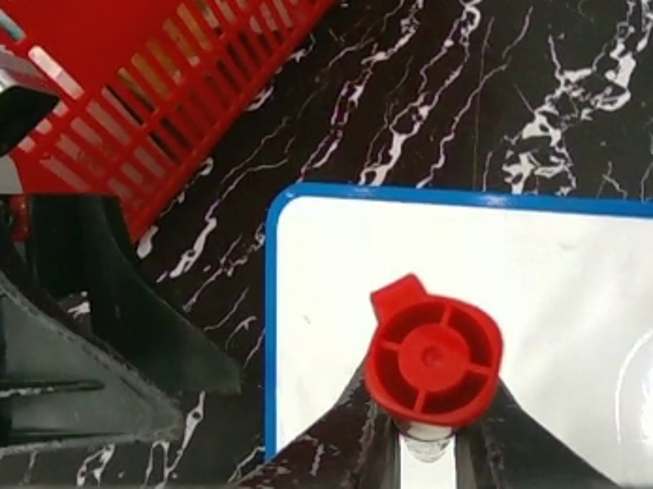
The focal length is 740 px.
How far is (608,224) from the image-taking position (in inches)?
9.32

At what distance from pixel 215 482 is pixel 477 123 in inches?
11.24

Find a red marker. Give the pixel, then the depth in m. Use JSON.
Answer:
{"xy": [433, 352], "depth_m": 0.092}

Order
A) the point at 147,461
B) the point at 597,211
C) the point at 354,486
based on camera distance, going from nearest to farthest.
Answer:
the point at 354,486 → the point at 597,211 → the point at 147,461

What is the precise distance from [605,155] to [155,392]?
0.985 ft

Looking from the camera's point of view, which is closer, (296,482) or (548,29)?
(296,482)

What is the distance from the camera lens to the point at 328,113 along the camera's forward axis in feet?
1.880

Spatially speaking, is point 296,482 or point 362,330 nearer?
point 296,482

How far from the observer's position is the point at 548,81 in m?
0.495

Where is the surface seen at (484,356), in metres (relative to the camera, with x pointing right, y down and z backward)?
(0.020, 0.014, -0.093)

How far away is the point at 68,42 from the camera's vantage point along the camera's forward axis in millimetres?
474

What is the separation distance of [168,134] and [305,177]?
0.340 feet

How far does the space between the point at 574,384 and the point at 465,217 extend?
0.072 metres

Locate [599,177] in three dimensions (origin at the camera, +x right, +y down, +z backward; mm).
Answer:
(166, -41, -434)

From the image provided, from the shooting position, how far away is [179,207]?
58.2 cm

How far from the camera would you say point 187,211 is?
576 millimetres

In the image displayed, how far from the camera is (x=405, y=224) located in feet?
0.930

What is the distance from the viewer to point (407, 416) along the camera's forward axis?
0.091 meters
